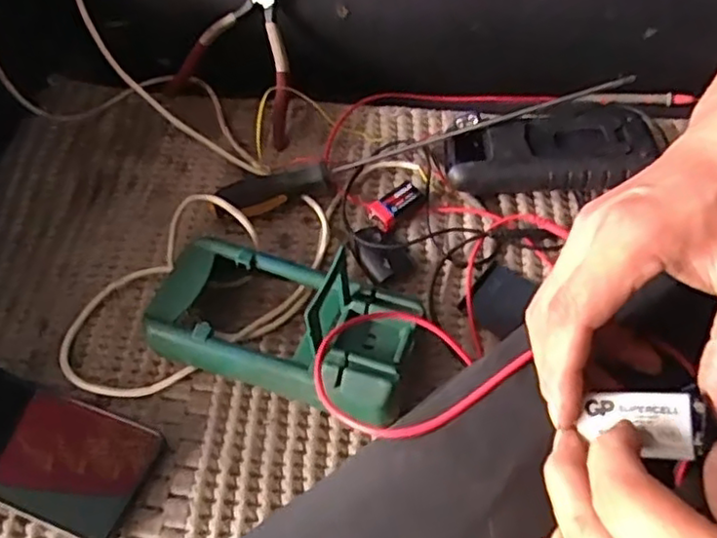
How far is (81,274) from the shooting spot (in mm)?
600

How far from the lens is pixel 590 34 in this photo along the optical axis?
628mm

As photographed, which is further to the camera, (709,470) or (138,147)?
(138,147)

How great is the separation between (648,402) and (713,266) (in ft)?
0.202

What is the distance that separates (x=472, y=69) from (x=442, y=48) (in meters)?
0.039

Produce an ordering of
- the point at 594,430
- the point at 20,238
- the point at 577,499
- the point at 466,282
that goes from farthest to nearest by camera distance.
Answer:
1. the point at 20,238
2. the point at 466,282
3. the point at 594,430
4. the point at 577,499

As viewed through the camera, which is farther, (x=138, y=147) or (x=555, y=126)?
(x=138, y=147)

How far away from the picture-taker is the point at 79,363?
0.551 m

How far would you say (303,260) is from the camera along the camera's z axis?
1.933ft

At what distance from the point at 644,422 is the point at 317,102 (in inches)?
19.49

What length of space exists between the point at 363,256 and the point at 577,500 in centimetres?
33.8

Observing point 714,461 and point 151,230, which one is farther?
point 151,230

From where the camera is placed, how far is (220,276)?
569 mm

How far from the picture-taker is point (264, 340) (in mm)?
546

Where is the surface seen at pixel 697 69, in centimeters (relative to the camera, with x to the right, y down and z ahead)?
(33.8, -19.8, 63.2)

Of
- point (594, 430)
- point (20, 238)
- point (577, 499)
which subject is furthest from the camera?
point (20, 238)

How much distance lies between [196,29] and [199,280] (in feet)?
1.023

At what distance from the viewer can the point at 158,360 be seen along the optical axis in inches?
21.40

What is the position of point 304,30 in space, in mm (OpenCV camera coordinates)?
(-53, -238, 650)

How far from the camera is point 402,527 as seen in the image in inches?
11.74

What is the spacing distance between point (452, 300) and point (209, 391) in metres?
0.205

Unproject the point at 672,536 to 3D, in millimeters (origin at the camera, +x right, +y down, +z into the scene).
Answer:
(97, 81, 209)

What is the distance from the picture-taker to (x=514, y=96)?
680 millimetres
